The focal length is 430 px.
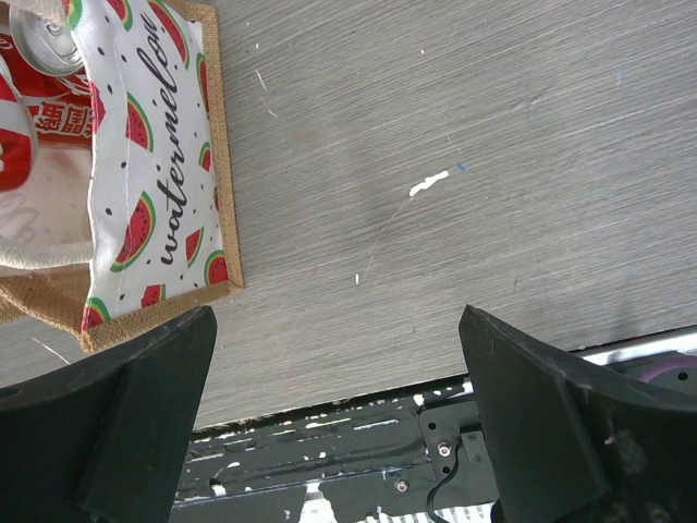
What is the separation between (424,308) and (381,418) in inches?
4.03

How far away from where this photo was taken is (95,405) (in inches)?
3.10

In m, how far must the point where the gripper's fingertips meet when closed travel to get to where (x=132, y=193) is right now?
0.14

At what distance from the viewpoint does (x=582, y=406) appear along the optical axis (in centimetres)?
7.5

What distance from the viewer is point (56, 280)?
253 millimetres

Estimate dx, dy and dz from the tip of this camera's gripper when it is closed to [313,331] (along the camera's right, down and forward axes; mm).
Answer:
(-22, 36, 206)

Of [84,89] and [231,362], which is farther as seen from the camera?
[231,362]

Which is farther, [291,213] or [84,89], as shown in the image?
[291,213]

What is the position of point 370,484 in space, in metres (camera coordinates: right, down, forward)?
(0.024, 0.188, 0.366)

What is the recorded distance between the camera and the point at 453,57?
0.29 metres

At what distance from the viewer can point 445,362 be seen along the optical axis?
337mm

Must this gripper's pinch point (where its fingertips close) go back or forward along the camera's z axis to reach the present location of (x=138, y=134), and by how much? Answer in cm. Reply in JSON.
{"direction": "forward", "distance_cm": 7.5}

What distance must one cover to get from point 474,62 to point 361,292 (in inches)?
7.27

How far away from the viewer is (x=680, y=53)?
268mm

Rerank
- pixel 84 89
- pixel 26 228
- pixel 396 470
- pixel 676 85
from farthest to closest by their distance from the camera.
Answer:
1. pixel 396 470
2. pixel 26 228
3. pixel 676 85
4. pixel 84 89

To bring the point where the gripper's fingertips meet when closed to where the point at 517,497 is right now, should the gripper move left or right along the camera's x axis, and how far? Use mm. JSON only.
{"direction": "right", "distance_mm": 45}

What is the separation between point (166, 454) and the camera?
0.360 ft

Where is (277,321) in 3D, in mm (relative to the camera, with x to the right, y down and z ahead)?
(-55, 47, 361)

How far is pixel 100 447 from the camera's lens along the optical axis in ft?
0.27

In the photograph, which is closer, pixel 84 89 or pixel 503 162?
pixel 84 89

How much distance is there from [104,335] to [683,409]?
23.5 cm

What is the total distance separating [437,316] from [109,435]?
276mm

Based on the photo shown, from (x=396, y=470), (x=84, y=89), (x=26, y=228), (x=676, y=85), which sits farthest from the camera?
(x=396, y=470)

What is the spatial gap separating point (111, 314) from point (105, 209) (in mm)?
59

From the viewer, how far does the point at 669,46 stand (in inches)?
10.57

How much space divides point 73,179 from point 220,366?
0.654 feet

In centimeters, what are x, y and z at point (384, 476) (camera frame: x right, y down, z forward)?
(3.6, 17.9, 36.3)
